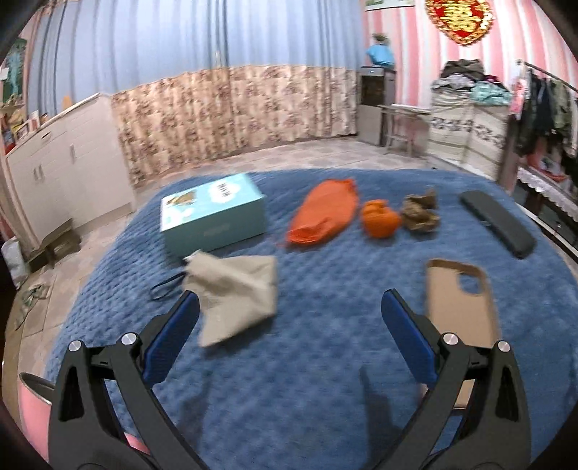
> Does point <392, 100> sit beyond the 1.2 m mark from the camera?
yep
> Need depth of point <365, 127> from the camera. I need it in m.
Maybe 2.51 m.
> Okay, point <284, 81> versus point <137, 148>: which one's closer to the camera?
Closer: point <137, 148>
